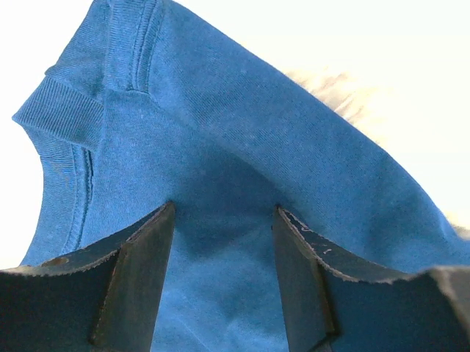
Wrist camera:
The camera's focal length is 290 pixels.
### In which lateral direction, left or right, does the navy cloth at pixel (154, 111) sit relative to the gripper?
Should be left.

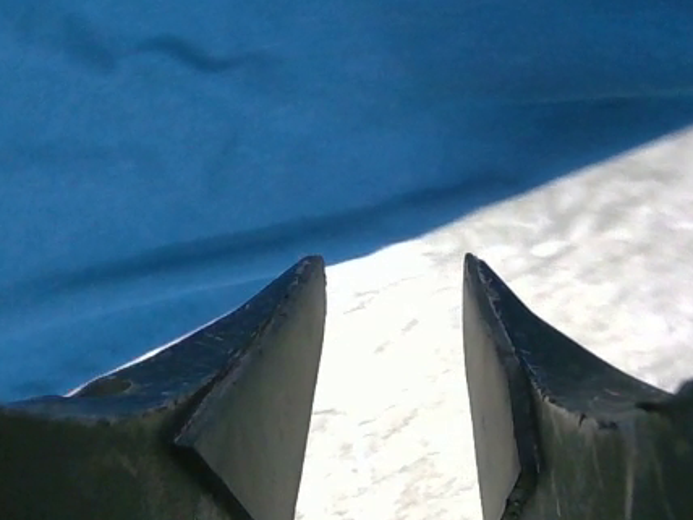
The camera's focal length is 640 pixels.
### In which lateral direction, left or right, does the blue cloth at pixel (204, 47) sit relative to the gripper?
Should be left.

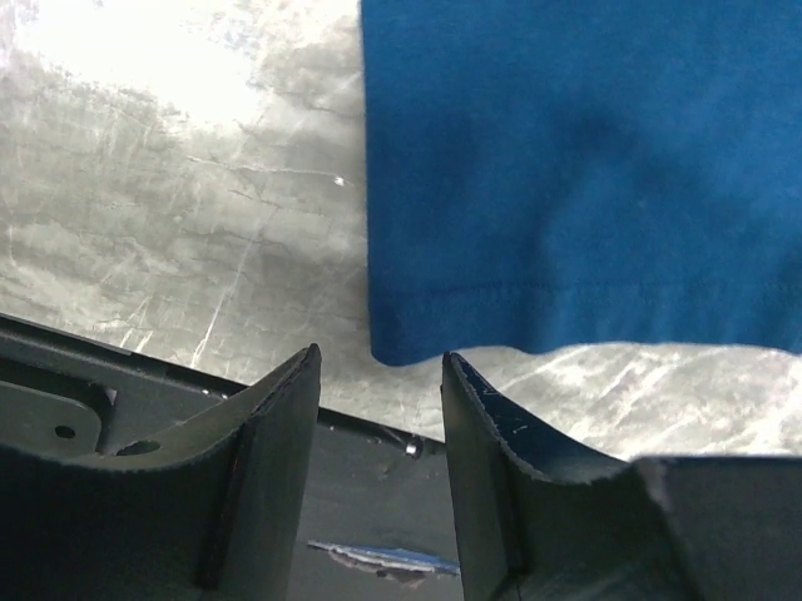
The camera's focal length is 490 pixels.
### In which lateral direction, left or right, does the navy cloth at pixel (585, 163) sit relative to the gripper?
Should be right.

